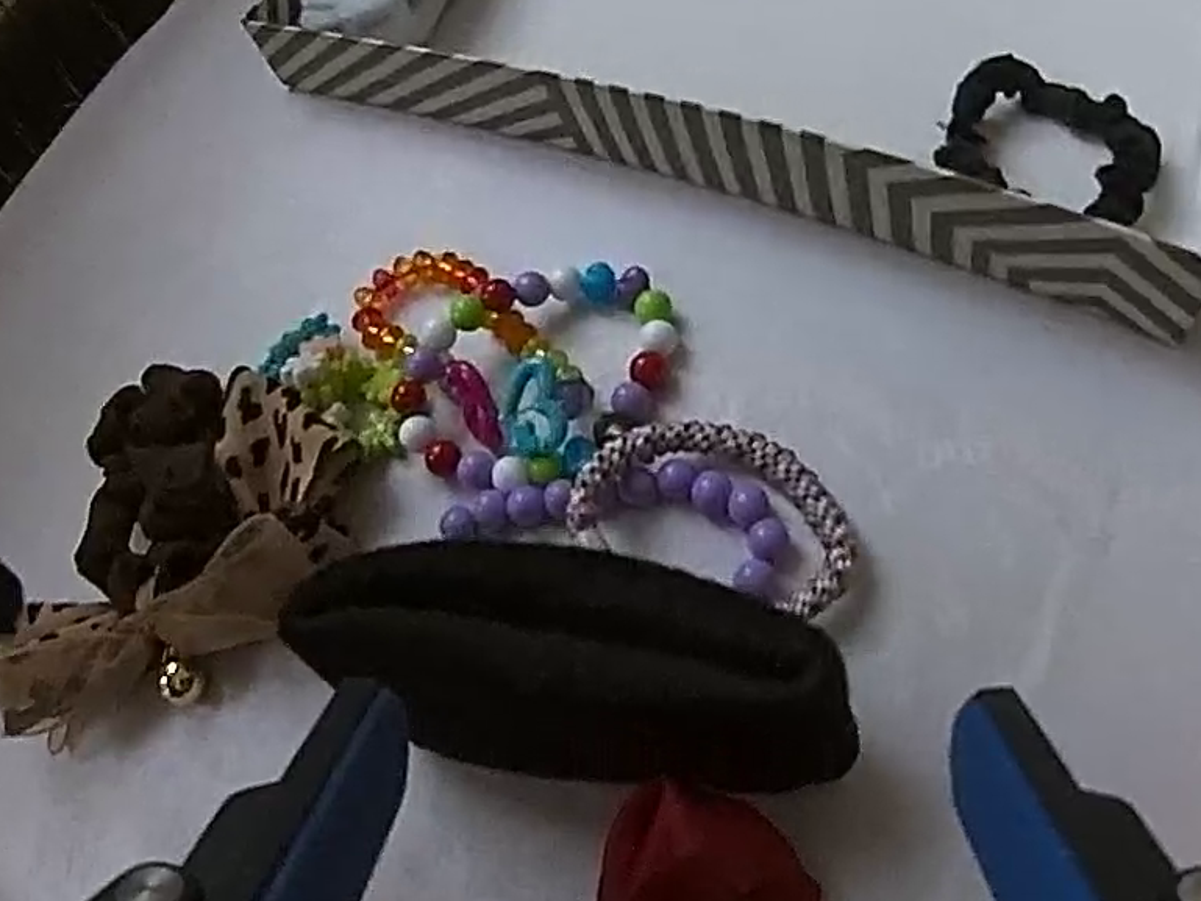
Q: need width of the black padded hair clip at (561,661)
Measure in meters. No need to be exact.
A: 0.04 meters
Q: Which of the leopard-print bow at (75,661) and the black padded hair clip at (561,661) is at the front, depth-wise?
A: the black padded hair clip
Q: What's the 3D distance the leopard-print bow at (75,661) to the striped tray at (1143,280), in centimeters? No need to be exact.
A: 29 centimeters
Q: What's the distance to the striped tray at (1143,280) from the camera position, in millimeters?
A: 199 millimeters
